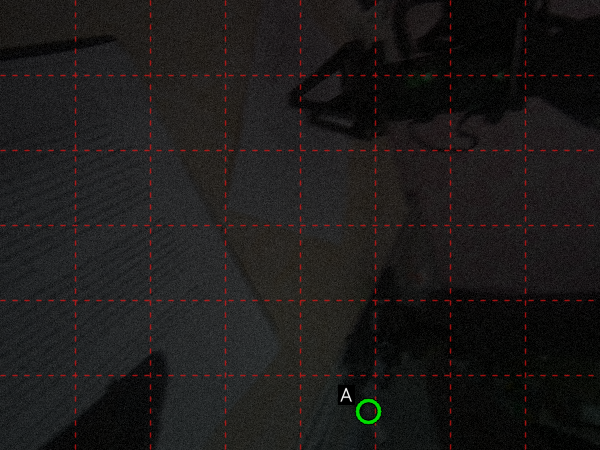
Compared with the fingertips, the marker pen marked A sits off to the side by 11.7 centimeters right.
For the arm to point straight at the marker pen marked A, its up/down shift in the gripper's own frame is 34.4 centimeters down.
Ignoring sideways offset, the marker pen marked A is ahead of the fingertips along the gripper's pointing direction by 17.7 centimeters.
